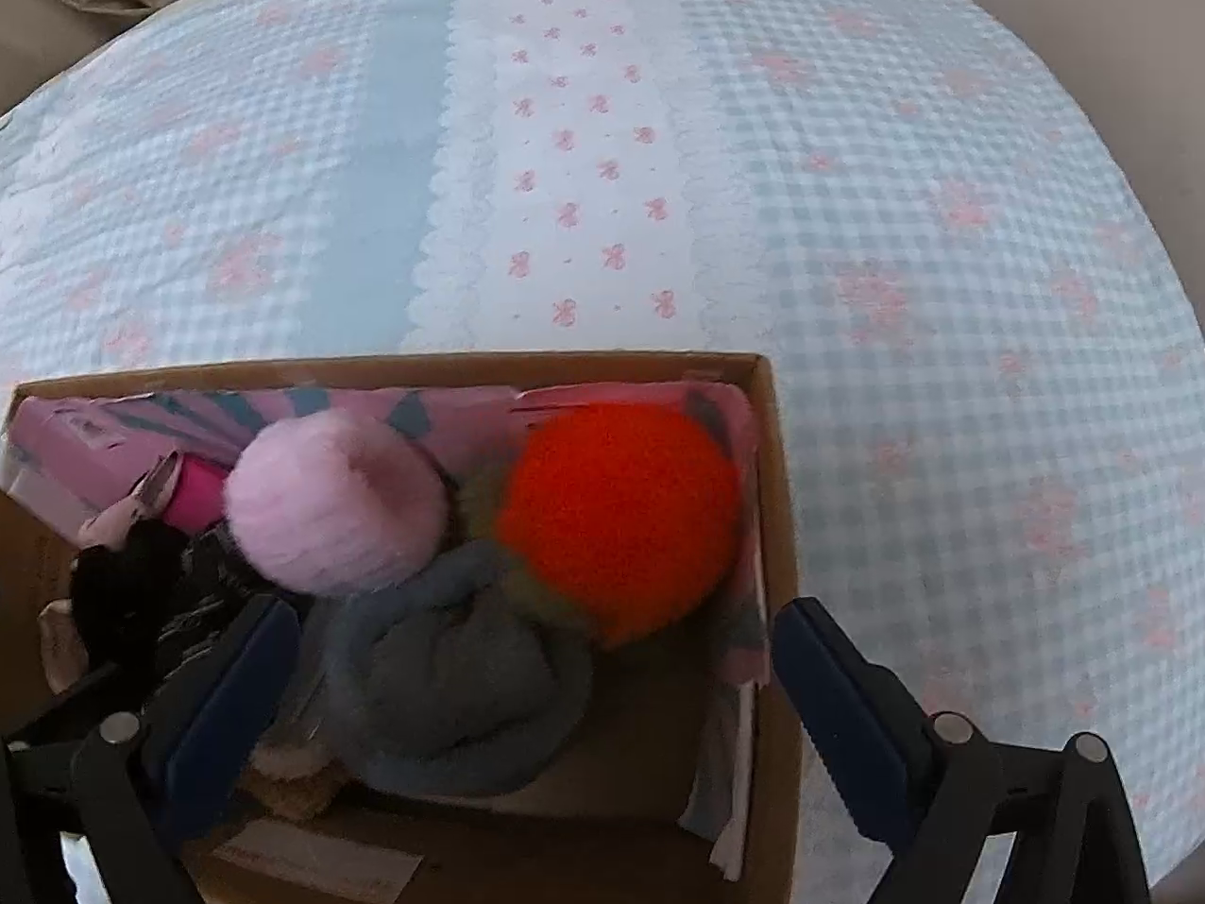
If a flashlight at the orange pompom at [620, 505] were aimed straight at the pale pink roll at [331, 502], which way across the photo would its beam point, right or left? Left
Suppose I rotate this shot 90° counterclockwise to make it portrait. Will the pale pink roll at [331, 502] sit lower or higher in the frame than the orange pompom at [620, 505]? Lower
